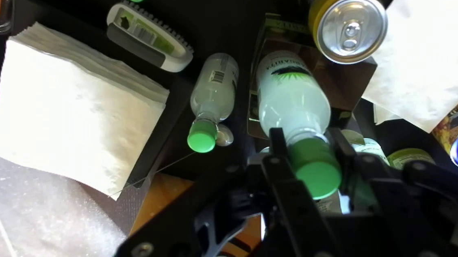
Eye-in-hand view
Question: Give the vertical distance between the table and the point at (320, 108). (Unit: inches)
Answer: About 8.4 inches.

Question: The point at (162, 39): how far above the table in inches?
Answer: About 1.1 inches.

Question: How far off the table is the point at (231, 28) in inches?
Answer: About 0.0 inches.

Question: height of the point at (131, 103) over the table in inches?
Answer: About 3.3 inches.

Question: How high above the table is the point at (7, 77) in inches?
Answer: About 3.4 inches.

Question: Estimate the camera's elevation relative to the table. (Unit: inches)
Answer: About 14.9 inches.

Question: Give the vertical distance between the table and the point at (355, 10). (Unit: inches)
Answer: About 5.7 inches.

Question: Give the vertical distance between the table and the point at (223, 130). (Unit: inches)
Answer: About 0.7 inches.

